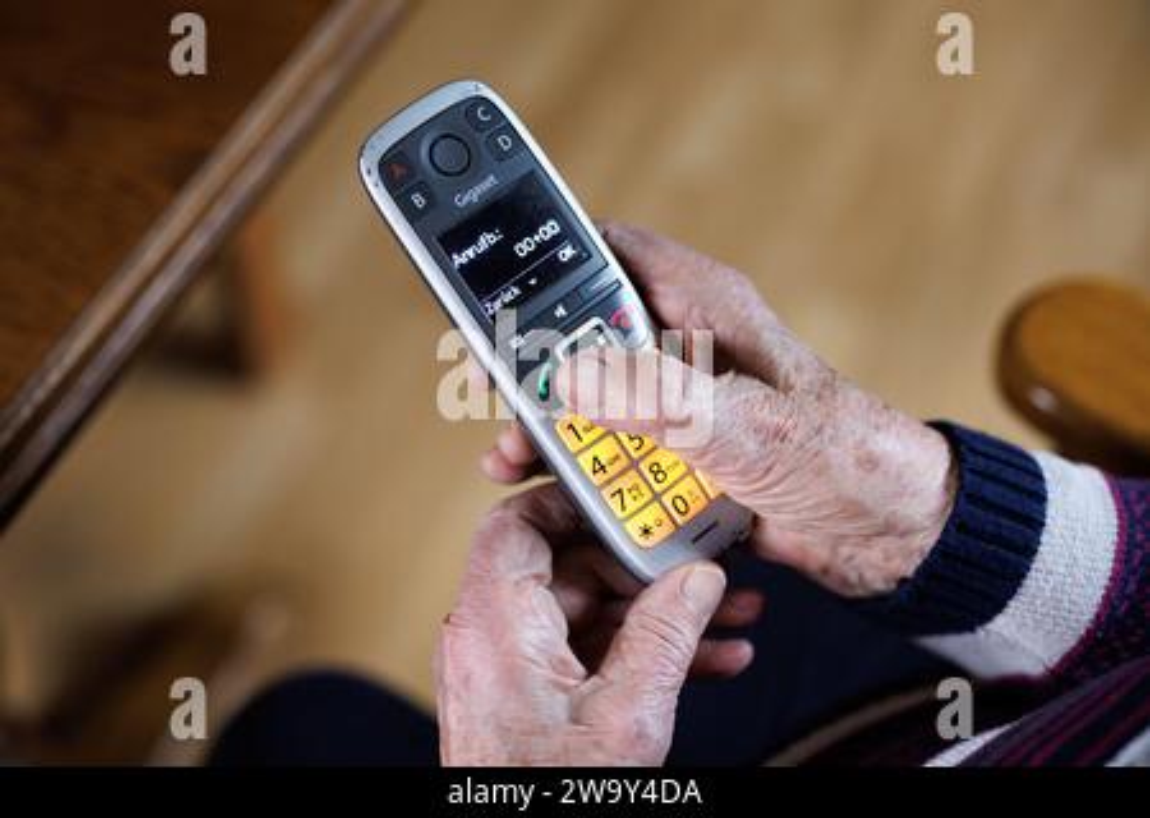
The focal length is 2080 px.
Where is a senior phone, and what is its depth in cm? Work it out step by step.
Location: (540, 313)
Edge pixels: (412, 103), (683, 558)
Apparent size = sqrt((683 - 412)**2 + (558 - 103)**2) = 530 px
Real size ~ 14.4 cm
Depth = focal length * real size / apparent size = 2080 * 14.4 / 530 = 56.5 cm
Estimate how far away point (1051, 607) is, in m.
0.558
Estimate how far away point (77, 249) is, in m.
0.584
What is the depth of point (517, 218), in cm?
56.8
